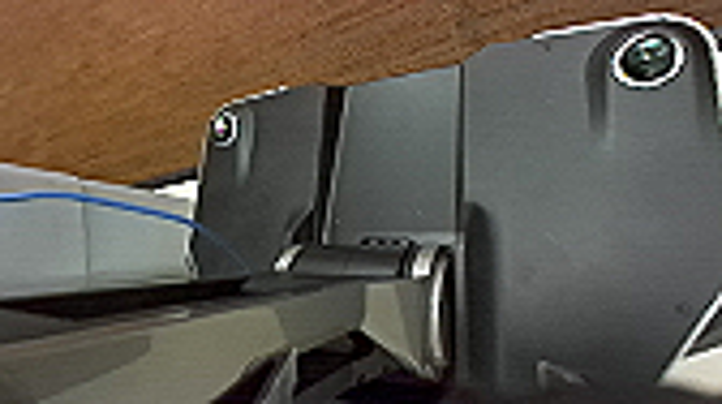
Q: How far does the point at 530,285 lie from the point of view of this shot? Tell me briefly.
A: From where the picture was taken, the point at 530,285 is about 38.6 centimetres away.
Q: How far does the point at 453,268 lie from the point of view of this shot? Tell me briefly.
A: From where the picture was taken, the point at 453,268 is about 37.0 centimetres away.
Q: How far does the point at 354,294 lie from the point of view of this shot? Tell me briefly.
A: From where the picture was taken, the point at 354,294 is about 26.6 centimetres away.
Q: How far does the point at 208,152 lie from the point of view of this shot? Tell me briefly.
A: From where the picture was taken, the point at 208,152 is about 61.0 centimetres away.
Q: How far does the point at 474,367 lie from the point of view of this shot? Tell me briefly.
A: From where the picture was taken, the point at 474,367 is about 38.8 centimetres away.
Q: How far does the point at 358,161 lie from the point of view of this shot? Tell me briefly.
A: From where the picture was taken, the point at 358,161 is about 52.9 centimetres away.
